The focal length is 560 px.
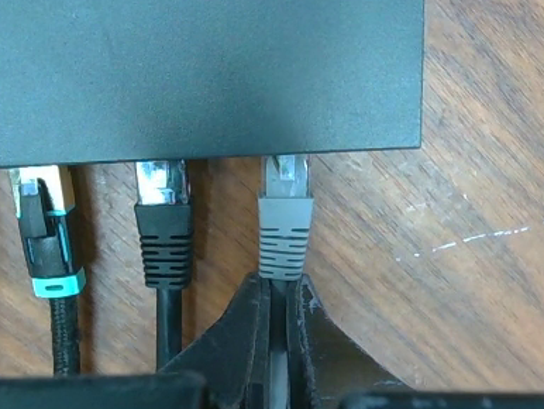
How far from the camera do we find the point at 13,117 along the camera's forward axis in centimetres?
11.5

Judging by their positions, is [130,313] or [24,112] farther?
[130,313]

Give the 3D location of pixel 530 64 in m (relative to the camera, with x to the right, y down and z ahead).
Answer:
(0.066, -0.036, 0.140)

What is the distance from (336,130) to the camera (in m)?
0.117

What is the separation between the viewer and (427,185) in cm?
14.7

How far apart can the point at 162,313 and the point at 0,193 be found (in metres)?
0.052

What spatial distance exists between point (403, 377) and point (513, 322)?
0.036 m

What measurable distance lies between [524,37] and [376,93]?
0.169ft

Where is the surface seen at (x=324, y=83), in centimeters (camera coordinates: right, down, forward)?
(1.1, -2.5, 11.5)

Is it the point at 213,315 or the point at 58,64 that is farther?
the point at 213,315

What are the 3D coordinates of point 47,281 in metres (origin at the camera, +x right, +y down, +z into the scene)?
(-0.055, 0.019, 0.135)

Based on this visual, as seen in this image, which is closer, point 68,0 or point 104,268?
point 68,0

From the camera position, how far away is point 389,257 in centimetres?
15.1

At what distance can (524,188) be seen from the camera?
148 mm

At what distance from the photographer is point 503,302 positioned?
0.156 m

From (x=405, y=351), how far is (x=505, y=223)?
4.6 cm

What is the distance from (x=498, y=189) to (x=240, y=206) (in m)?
0.069

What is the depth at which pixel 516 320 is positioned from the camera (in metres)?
0.158

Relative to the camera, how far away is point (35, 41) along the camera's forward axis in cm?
11.1

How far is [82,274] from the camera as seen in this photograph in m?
0.143
